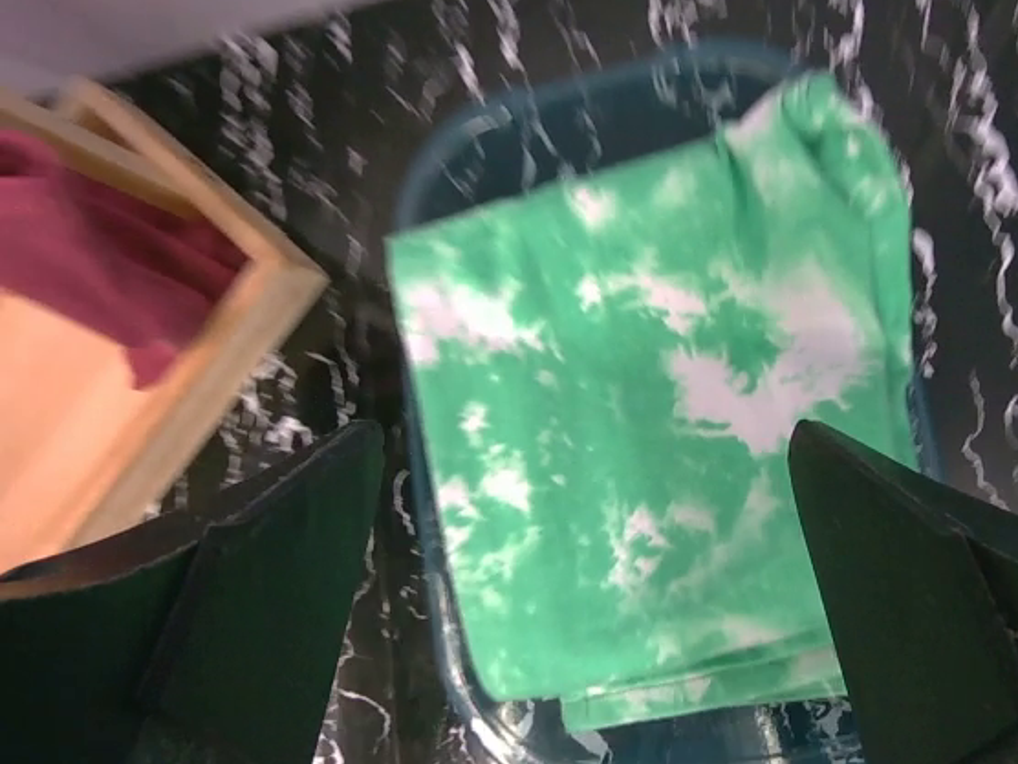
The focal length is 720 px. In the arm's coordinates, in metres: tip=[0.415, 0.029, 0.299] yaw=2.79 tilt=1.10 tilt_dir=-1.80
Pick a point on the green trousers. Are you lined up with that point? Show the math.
Green trousers: at (583, 446)
Where the gripper would land if lowered vertically: (682, 471)
Gap right in the picture ≈ -0.048 m
Gap up in the picture ≈ 0.013 m
Picture right, in the arm's axes = (cos(yaw), sin(yaw)) = (cos(2.79), sin(2.79)) = (-0.939, 0.344)
Picture up, in the arm's axes = (-sin(yaw), cos(yaw)) = (-0.344, -0.939)
Move = gap right × picture right + gap up × picture up = -0.048 × (-0.939, 0.344) + 0.013 × (-0.344, -0.939) = (0.041, -0.029) m
New position = tip + move = (0.415, 0.029) + (0.041, -0.029) = (0.456, 0.000) m
Distance to move = √(0.041² + (-0.029)²) = 0.050 m
Lined up (within 0.02 m)? 0.050 ≥ 0.02, so no
